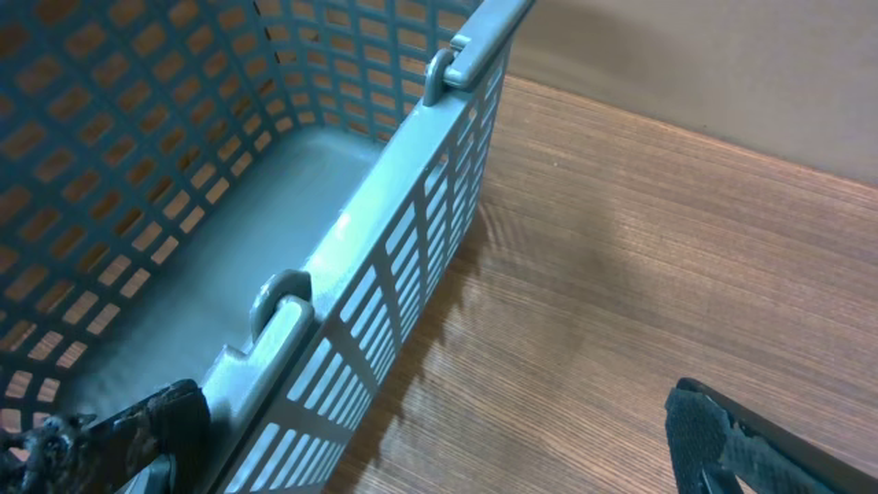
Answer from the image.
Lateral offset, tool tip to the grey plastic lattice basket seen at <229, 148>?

8.0 inches left

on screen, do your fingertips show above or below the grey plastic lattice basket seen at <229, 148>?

below

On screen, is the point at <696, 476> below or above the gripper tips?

below

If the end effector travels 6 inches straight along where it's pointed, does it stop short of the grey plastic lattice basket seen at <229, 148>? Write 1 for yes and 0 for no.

1

